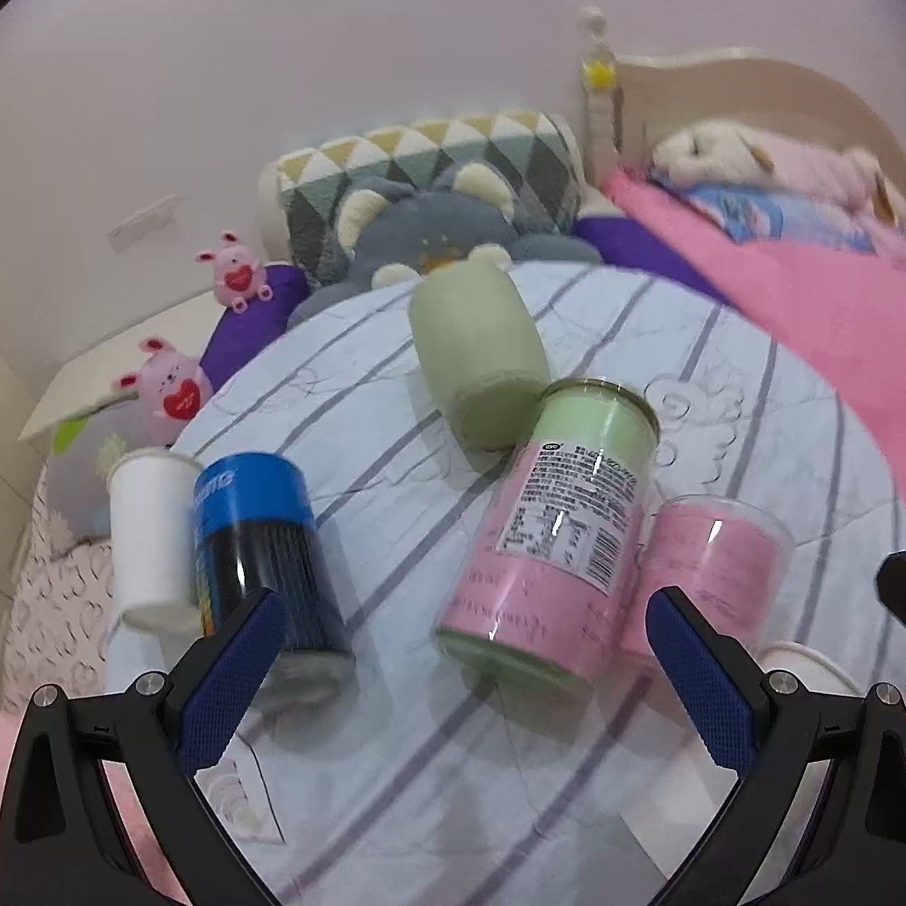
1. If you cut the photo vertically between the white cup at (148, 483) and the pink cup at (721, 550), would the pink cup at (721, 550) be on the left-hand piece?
no
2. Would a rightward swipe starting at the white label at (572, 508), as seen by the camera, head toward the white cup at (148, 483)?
no
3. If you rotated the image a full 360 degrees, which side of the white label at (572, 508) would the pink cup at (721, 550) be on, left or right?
right
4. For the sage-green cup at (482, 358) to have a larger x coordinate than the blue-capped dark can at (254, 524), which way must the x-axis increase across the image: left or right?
right
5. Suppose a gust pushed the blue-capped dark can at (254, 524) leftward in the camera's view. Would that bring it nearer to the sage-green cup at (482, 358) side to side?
no
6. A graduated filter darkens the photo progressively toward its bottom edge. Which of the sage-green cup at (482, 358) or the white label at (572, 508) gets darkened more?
the white label
